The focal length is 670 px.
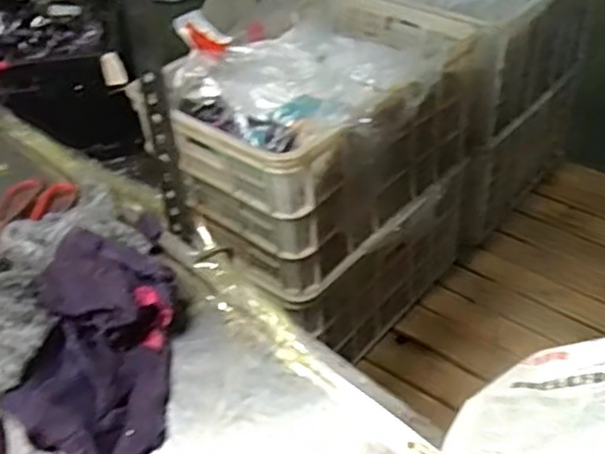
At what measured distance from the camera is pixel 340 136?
108.7cm

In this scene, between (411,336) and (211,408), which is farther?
(411,336)

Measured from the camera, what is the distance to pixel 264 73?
1110mm

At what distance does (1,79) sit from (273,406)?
84.6cm

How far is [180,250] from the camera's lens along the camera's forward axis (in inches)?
31.24

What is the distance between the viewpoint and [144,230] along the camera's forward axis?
2.624ft

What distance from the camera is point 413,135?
1283mm

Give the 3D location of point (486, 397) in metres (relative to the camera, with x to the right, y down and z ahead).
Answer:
(0.170, 0.156, 0.604)

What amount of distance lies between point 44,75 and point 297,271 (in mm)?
578

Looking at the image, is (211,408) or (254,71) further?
(254,71)

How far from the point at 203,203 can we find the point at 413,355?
0.59 m

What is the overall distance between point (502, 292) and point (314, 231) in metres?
0.70

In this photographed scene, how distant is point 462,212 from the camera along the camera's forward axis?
1.60 metres

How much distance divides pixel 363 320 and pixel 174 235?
700mm

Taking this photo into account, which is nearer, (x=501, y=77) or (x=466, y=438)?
(x=466, y=438)

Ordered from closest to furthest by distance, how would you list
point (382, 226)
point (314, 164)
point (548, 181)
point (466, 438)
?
point (466, 438) < point (314, 164) < point (382, 226) < point (548, 181)

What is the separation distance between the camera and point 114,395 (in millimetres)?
644

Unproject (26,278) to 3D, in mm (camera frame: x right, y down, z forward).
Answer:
(-267, 50, 683)

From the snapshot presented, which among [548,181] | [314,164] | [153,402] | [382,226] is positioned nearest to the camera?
[153,402]

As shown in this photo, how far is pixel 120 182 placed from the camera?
2.779 feet

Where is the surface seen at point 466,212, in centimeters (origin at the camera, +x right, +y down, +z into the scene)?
(40.3, -3.5, 161.2)

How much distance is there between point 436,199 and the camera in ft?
4.67

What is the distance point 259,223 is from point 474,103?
56.4cm
